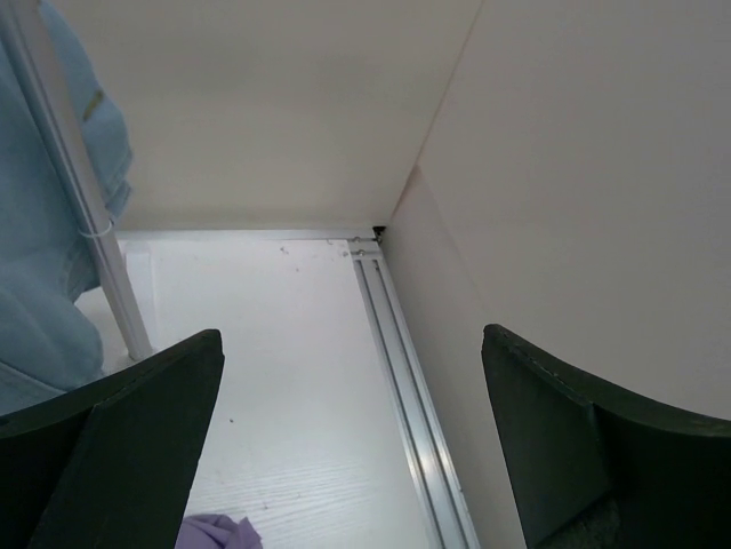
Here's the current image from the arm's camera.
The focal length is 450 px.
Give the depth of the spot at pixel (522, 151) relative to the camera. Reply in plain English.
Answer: Looks like 485 mm.
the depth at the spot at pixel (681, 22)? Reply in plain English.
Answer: 329 mm or so.
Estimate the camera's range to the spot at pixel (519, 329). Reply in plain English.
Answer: Close to 503 mm.
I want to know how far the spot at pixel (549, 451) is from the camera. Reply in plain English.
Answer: Estimated at 93 mm.
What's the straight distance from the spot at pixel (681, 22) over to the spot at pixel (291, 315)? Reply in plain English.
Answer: My estimate is 523 mm.
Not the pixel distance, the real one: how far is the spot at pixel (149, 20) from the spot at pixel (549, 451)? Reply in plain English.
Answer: I get 544 mm.
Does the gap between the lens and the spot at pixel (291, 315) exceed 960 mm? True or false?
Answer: false
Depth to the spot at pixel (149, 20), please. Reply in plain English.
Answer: Somewhere near 461 mm.
